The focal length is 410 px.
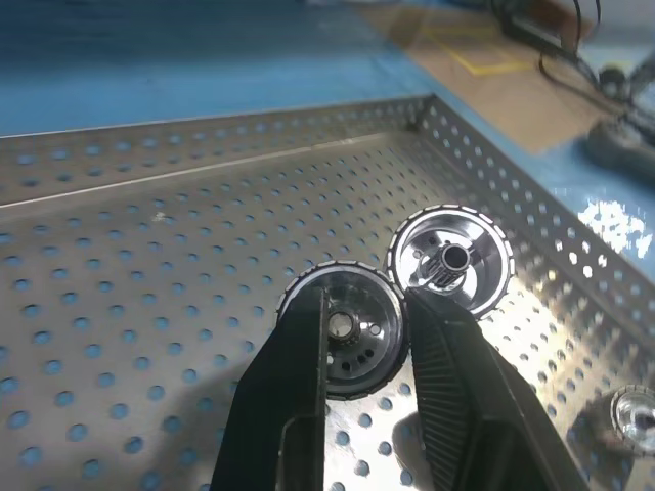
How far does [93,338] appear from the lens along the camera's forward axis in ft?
0.575

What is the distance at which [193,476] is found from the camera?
155 millimetres

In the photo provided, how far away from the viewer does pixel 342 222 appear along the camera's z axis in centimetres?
27.6

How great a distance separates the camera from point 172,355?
18.2 centimetres

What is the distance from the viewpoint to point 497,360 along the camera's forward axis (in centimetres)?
7.1

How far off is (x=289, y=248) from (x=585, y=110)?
2.018 ft

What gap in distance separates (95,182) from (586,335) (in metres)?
0.338

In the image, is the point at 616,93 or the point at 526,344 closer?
the point at 526,344

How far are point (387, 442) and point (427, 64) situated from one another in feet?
1.575

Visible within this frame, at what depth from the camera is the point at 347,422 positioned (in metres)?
0.188

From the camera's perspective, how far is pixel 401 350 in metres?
0.103

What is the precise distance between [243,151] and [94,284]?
0.129m

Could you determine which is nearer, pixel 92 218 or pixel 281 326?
pixel 281 326

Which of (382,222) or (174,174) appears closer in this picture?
(174,174)

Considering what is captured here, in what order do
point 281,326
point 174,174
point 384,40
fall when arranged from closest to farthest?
point 281,326 < point 174,174 < point 384,40

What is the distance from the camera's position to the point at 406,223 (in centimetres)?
13.9

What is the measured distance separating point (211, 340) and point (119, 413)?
0.049 m

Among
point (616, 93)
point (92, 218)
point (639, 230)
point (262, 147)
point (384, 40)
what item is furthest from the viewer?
point (616, 93)

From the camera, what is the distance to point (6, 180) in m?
0.191

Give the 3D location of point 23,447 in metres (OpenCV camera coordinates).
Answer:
(-0.111, 0.071, 0.144)

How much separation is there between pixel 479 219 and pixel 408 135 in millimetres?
272

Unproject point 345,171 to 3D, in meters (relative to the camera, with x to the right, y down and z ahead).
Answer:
(0.013, -0.062, 0.314)

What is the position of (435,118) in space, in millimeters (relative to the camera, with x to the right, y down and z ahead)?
(100, -124, 374)
